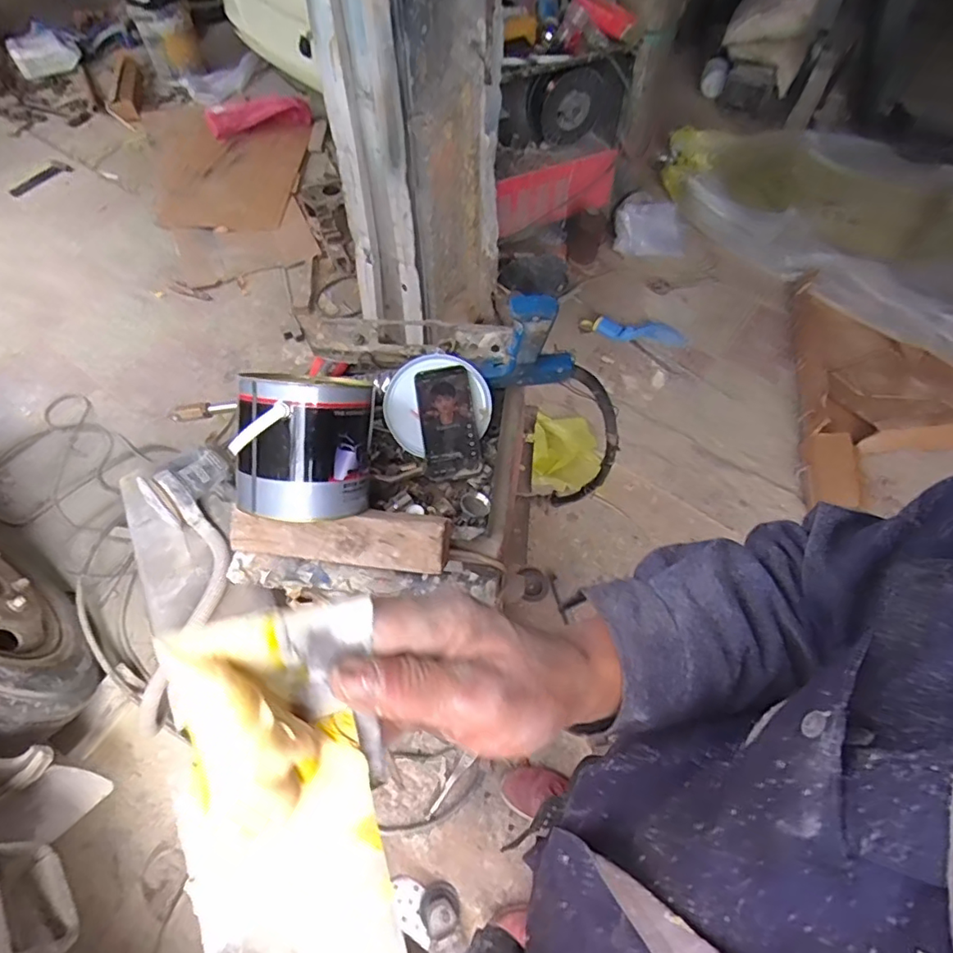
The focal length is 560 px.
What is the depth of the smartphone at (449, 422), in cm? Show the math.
Edges: (444, 368), (457, 478)
True span parallel to the image plane ≈ 15.4 cm
Span in the image = √((457 − 444)² + (478 − 368)²) = 111 px
Distance = focal length × true span ÷ span in the image = 560 × 15.4 ÷ 111 = 77.7 cm
